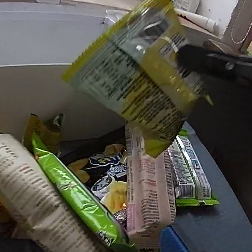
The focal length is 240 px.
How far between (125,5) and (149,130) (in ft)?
1.69

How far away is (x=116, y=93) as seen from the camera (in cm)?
17.0

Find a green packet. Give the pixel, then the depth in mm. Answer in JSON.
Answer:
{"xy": [76, 195], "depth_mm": 166}

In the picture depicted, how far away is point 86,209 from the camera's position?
0.511 ft

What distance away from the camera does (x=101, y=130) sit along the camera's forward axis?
1.098ft

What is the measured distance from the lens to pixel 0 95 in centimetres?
21.8

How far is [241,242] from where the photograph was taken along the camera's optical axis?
300mm

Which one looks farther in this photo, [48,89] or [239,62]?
[48,89]

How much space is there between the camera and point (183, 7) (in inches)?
31.39

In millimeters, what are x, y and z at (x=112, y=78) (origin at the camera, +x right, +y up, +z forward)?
(-9, 33, 167)

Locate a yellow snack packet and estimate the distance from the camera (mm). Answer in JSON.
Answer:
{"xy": [140, 75], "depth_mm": 168}

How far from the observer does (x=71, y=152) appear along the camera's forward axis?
294 millimetres

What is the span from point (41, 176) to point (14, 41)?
29.9cm

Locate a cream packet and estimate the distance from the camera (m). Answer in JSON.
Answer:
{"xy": [37, 199], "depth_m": 0.163}

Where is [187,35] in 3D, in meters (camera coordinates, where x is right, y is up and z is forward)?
(0.199, 0.274, 0.674)

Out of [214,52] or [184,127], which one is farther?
[184,127]

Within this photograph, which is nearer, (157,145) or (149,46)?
(149,46)

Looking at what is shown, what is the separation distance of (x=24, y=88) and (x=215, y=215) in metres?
0.31

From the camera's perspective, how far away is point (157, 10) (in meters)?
0.17

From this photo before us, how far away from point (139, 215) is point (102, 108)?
14.8 centimetres
